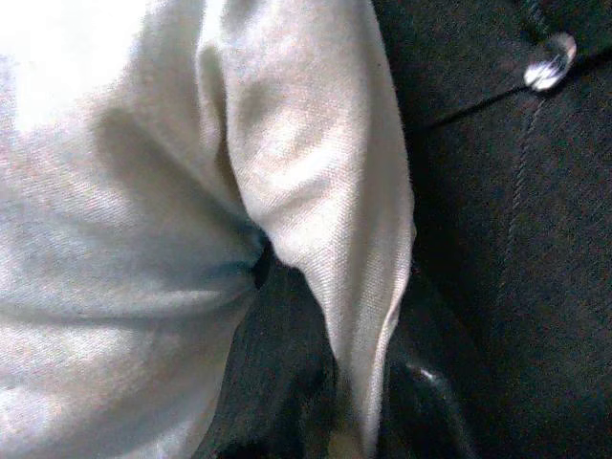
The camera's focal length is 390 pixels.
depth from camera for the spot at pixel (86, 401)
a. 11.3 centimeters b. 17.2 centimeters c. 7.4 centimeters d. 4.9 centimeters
c
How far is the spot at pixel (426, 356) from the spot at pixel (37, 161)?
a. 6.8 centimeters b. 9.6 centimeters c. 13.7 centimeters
a
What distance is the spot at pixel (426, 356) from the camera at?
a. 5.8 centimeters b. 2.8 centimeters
a
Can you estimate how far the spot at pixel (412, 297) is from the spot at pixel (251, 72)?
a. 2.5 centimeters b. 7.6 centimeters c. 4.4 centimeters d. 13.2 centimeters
c
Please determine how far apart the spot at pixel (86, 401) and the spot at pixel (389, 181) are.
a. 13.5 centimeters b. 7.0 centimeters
b
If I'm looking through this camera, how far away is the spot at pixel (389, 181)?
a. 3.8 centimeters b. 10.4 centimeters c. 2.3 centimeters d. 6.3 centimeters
d
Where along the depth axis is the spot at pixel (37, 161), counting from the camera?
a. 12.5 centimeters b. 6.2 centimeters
b
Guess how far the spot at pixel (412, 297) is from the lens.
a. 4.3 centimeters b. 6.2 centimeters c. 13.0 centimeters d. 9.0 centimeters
b
